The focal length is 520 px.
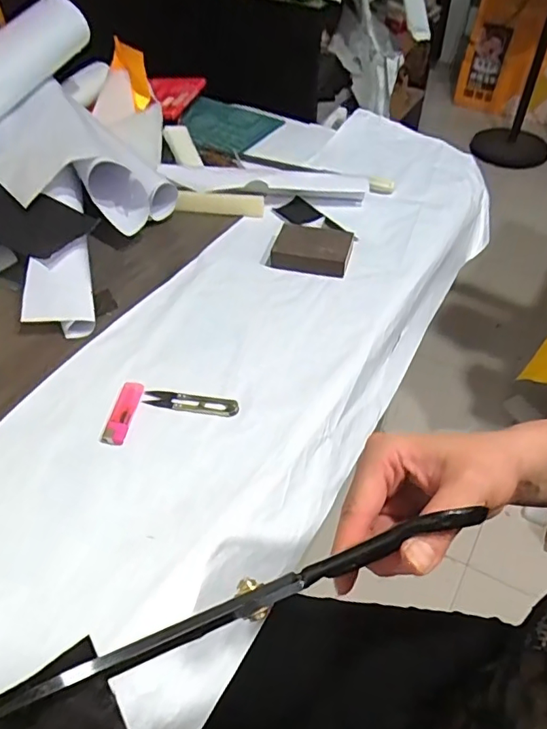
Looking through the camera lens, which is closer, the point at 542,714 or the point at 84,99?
the point at 542,714

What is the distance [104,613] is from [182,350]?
297 millimetres

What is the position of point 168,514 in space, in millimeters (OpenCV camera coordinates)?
(-94, 136, 458)

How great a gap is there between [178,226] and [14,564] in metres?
0.528

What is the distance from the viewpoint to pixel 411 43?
1.718 m

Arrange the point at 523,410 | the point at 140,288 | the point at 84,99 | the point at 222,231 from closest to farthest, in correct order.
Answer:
the point at 140,288, the point at 222,231, the point at 84,99, the point at 523,410

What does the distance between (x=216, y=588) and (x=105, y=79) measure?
94.9 centimetres

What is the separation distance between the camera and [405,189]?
84.4 cm

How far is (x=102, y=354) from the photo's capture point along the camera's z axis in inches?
23.57

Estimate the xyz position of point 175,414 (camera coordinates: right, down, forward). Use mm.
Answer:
(-102, 54, 546)

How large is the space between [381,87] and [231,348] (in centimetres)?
125.7

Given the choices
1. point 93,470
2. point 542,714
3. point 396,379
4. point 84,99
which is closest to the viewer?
point 542,714

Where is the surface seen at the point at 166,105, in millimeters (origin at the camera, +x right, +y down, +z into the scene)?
(-186, -444, 1008)

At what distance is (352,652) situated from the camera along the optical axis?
0.496 m

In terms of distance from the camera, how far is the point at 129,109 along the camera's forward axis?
1.008 meters

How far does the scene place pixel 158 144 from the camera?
91.4cm

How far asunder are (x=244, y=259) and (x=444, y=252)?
28.4 centimetres

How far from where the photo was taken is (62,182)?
0.725m

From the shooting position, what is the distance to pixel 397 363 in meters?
0.660

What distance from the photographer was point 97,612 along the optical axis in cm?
40.5

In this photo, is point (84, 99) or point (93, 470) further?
point (84, 99)

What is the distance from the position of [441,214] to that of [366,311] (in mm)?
249

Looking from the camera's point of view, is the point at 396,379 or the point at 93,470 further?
the point at 396,379
